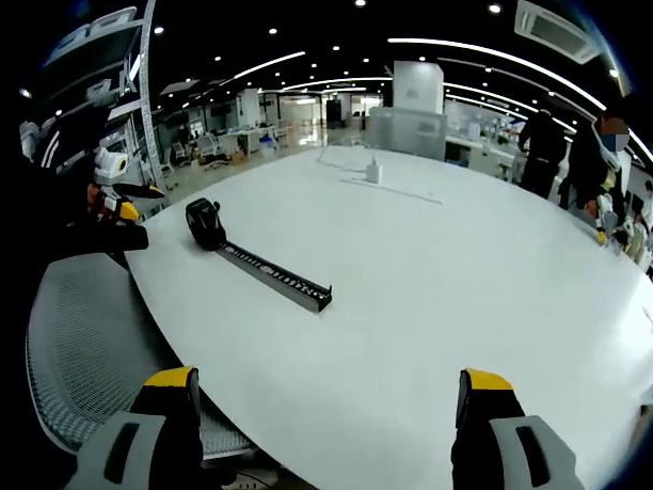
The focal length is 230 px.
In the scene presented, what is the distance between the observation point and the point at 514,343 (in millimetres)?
182

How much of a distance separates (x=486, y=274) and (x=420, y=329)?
160mm

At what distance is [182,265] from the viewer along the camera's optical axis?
1.119ft

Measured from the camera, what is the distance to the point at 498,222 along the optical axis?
414mm

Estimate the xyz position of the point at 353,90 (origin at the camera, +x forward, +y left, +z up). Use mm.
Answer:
(4862, -686, 4037)

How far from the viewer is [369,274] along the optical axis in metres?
0.299

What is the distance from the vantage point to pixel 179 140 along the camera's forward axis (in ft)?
14.047

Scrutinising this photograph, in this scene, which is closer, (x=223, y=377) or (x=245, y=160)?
(x=223, y=377)

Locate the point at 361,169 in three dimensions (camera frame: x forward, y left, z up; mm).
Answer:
(707, -112, 249)

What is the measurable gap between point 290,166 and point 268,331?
670 millimetres

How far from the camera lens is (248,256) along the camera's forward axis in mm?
339

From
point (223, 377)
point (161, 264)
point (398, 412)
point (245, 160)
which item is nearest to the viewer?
point (398, 412)

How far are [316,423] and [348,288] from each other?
16.6 cm

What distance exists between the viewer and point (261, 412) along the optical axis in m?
0.155

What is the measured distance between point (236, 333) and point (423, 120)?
130.6 centimetres

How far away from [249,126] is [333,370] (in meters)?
5.517

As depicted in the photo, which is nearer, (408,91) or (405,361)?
(405,361)

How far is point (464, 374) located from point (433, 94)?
17.589 feet

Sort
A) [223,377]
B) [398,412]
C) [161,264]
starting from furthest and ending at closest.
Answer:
[161,264] > [223,377] > [398,412]

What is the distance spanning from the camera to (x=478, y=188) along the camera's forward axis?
59.9 cm

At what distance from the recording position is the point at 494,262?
11.99 inches

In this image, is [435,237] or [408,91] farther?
[408,91]

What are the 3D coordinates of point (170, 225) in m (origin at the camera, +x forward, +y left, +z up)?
(0.482, 0.401, 0.056)
